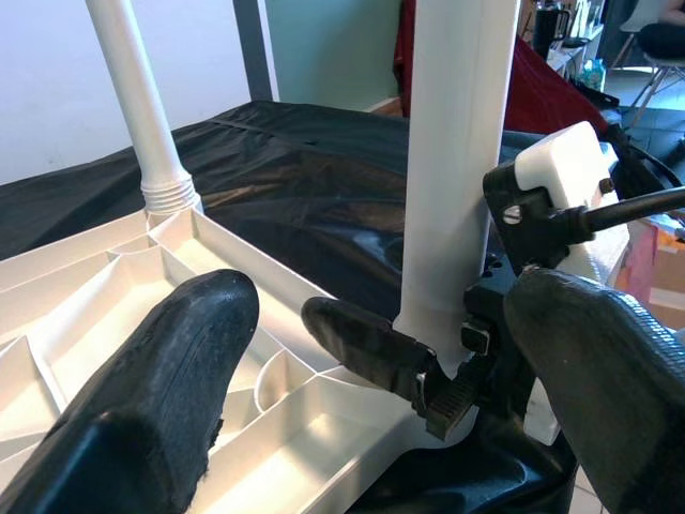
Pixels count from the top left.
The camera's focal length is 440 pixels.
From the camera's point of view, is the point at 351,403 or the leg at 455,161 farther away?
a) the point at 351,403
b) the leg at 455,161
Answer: a) the point at 351,403
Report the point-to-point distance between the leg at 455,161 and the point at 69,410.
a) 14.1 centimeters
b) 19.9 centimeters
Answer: a) 14.1 centimeters
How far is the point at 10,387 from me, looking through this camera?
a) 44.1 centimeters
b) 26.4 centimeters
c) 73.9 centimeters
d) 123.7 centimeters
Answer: b) 26.4 centimeters
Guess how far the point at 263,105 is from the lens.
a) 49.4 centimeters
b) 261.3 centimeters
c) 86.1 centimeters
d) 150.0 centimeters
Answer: c) 86.1 centimeters
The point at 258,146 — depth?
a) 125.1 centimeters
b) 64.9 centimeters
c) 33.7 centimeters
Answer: b) 64.9 centimeters
